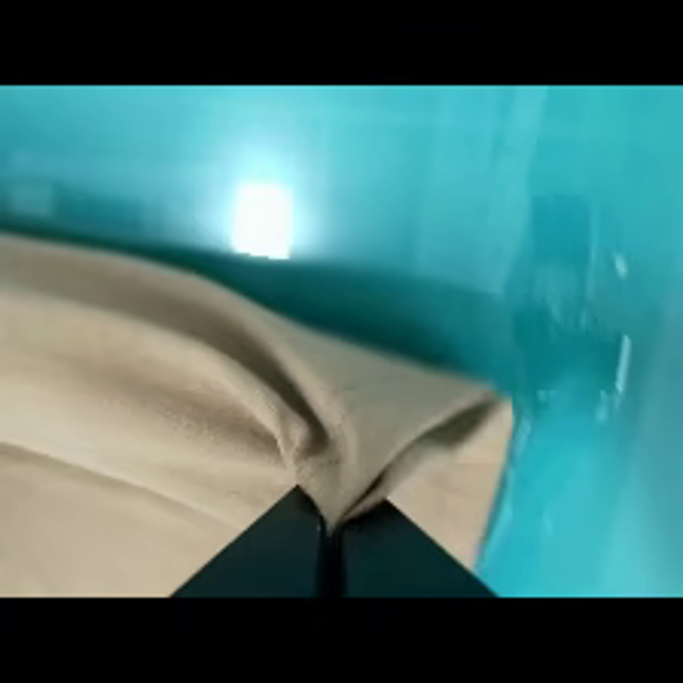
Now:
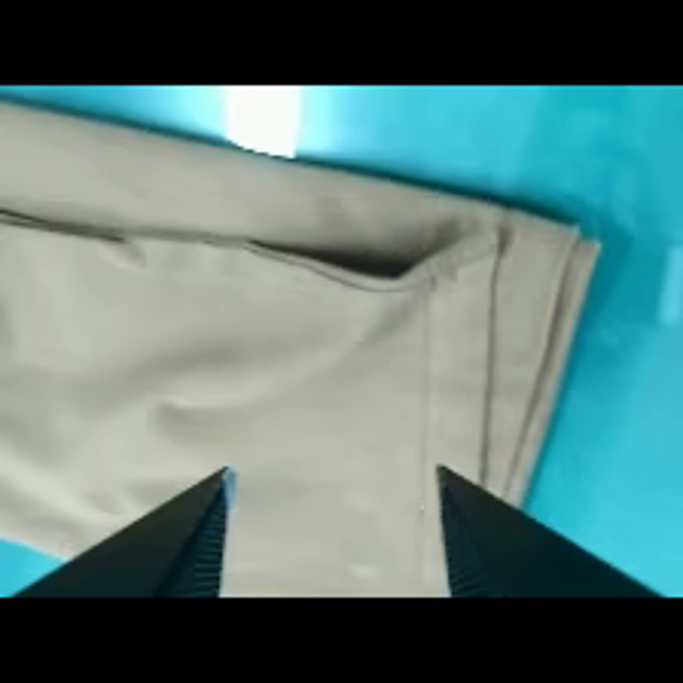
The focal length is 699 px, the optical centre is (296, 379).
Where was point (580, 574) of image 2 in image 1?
on the gripper
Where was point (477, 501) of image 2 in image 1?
on the gripper
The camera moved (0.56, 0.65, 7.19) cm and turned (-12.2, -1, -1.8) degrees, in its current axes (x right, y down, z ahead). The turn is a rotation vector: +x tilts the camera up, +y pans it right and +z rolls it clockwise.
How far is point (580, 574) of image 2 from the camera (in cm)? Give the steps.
In image 1: it moves with the camera, so can't triangulate
Depth ≈ 10.9 cm
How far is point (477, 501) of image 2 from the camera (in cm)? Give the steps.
In image 1: it moves with the camera, so can't triangulate
Depth ≈ 14.1 cm
